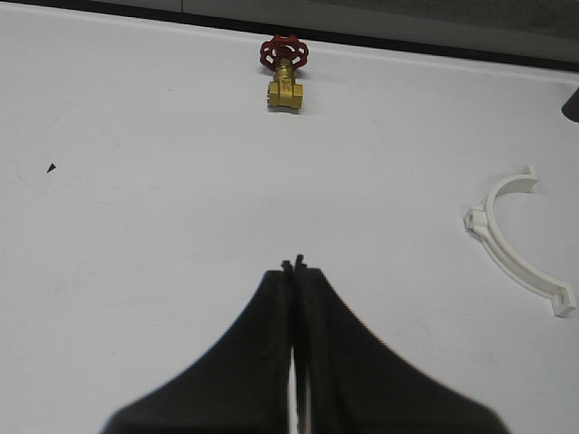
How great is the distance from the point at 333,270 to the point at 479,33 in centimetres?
39.2

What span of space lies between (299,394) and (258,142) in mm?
347

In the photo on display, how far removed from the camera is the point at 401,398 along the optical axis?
0.064 metres

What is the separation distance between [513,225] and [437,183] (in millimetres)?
77

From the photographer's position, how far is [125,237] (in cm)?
34.4

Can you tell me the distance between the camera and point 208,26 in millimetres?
534

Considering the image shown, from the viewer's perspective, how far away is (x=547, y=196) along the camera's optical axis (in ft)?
1.470

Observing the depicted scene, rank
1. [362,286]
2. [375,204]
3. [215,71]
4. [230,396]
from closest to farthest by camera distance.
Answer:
[230,396]
[362,286]
[375,204]
[215,71]

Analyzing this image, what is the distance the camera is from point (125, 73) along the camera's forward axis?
45.7cm

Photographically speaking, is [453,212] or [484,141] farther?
[484,141]

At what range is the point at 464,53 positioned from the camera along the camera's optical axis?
58.5 cm

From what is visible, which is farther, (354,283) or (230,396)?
(354,283)

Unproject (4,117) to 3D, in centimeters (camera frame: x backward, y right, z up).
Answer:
(-39.6, -25.2, 7.0)

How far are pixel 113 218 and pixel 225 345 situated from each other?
0.300 meters

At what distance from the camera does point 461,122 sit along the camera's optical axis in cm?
49.9

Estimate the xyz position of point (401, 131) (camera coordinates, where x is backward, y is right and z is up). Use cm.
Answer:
(-47.3, 11.8, 7.0)

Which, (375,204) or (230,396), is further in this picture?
(375,204)

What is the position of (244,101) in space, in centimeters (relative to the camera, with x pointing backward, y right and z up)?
(-46.2, -4.7, 9.9)

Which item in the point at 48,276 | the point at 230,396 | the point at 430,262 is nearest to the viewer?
the point at 230,396

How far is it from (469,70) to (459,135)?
13.1 cm

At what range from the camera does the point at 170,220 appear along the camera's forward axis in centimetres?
36.0

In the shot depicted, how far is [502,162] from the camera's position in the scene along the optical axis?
18.46 inches

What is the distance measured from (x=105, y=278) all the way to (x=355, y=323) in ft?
0.902
